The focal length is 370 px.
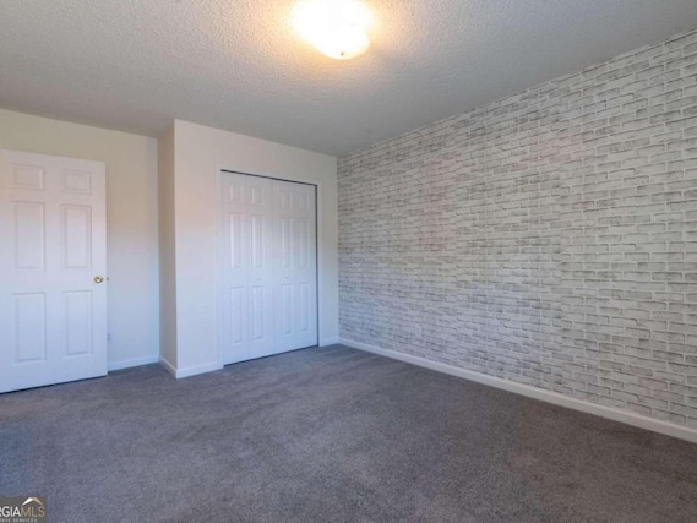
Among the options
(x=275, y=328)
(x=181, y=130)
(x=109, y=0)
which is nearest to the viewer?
(x=109, y=0)

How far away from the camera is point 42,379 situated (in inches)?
133

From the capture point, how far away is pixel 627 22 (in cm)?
209

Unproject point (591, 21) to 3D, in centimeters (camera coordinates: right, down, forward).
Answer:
(141, -139, 208)

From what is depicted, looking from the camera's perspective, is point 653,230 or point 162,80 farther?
point 162,80

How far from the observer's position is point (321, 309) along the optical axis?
4780 mm

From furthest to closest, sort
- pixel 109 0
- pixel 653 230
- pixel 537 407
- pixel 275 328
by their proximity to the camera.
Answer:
pixel 275 328 → pixel 537 407 → pixel 653 230 → pixel 109 0

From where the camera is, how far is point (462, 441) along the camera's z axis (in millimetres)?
2272

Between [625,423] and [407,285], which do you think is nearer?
[625,423]

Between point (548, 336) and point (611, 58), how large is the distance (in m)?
2.04

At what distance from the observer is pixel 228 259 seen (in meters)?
4.03

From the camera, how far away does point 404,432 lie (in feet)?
7.87

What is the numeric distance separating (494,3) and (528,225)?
5.40ft

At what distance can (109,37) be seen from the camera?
2258mm

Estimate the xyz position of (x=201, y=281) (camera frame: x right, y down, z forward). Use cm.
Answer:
(-148, 20, 377)

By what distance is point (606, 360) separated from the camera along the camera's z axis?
99.6 inches

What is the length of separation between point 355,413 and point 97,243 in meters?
2.93

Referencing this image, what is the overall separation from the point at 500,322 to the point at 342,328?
2263 mm

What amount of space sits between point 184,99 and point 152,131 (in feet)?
3.33

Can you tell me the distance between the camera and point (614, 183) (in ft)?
8.10

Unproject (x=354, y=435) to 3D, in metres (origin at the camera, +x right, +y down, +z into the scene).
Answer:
(0.04, 1.13, 2.39)

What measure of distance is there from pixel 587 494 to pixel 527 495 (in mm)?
296
